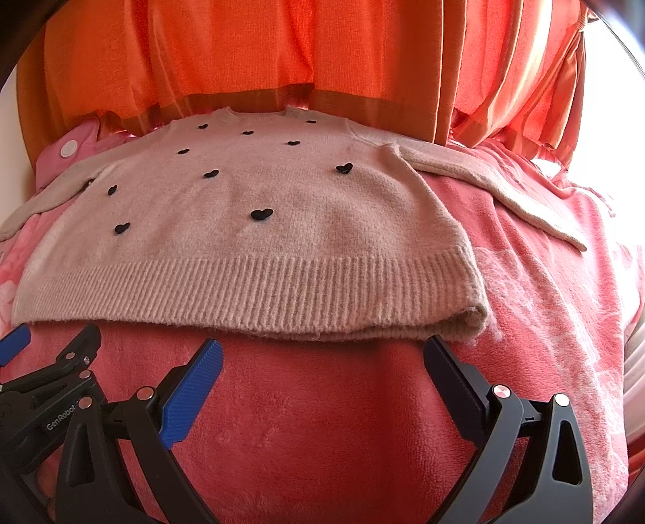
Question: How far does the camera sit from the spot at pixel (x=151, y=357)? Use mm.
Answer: The camera is 128 mm from the spot at pixel (x=151, y=357).

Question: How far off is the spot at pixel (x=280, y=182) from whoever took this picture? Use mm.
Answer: The depth is 253 mm.

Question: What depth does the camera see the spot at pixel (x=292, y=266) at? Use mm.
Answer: Maybe 172 mm.

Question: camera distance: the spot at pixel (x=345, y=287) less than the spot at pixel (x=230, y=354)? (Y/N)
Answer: N

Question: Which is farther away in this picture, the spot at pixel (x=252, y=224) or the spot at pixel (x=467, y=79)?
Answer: The spot at pixel (x=467, y=79), by depth.

